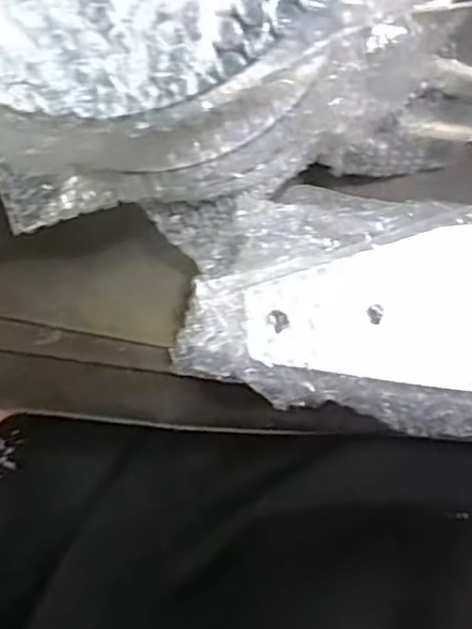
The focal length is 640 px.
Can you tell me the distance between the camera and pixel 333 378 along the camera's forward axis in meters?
0.24

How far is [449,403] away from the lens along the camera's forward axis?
247 mm

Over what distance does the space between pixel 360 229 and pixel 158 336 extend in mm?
101

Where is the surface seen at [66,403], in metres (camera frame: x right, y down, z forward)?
(-0.078, 0.038, 0.315)

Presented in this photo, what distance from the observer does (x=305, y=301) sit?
0.24m

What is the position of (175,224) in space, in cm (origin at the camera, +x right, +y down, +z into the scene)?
(-2.4, -3.9, 26.5)

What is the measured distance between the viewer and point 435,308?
0.24 metres

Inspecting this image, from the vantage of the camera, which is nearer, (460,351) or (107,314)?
(460,351)

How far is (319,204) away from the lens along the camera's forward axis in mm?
262

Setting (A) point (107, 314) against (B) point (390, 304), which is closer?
(B) point (390, 304)

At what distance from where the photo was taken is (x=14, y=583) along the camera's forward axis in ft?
1.41

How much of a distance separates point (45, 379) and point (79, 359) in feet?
0.07

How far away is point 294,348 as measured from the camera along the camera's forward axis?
242 millimetres

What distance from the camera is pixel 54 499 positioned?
1.453 feet

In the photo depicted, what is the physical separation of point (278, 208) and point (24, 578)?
0.974 feet

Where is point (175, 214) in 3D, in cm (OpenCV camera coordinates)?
(-2.4, -4.3, 26.2)

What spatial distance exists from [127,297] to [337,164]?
0.11 meters

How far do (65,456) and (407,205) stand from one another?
0.30m

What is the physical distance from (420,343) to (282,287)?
56 millimetres

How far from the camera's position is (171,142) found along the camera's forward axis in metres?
0.18
